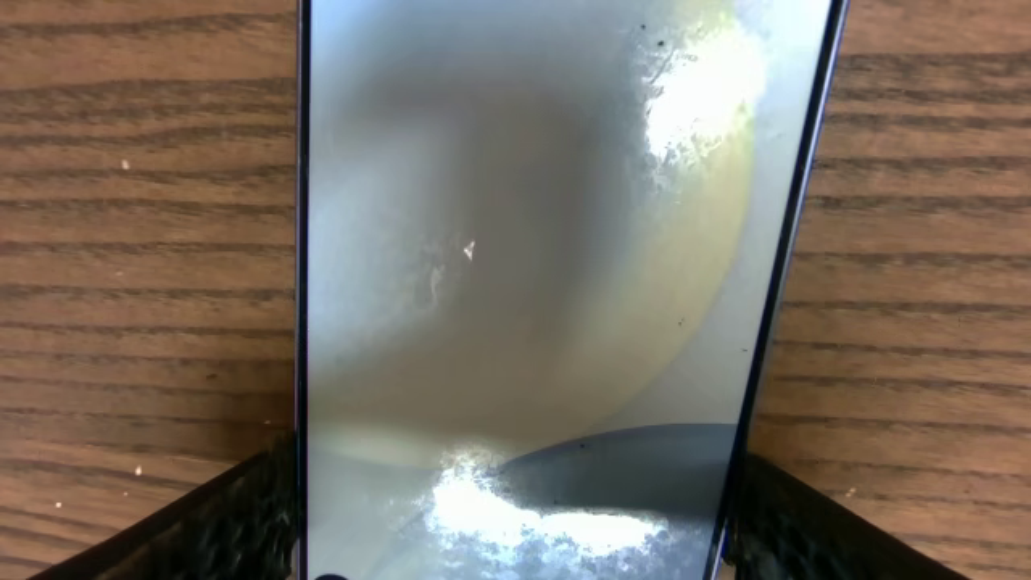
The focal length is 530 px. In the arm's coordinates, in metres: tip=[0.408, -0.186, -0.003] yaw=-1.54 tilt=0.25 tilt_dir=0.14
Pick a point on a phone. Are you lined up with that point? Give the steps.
Phone: at (556, 147)
Going straight down, the gripper lands at: (511, 474)
Error right in the image ≈ 0.006 m
Error up in the image ≈ 0.058 m
Image right, in the arm's axes = (cos(yaw), sin(yaw)) = (cos(-1.54), sin(-1.54)) = (0.031, -1.000)
Image up, in the arm's axes = (-sin(yaw), cos(yaw)) = (1.000, 0.031)
Move = error right · image right + error up · image up = 0.006 · (0.031, -1.000) + 0.058 · (1.000, 0.031) = (0.058, -0.004) m
New position = tip + move = (0.408, -0.186) + (0.058, -0.004) = (0.466, -0.190) m
Distance to move = √(0.058² + (-0.004)²) = 0.058 m
Lined up (within 0.02 m)? 0.058 ≥ 0.02, so no
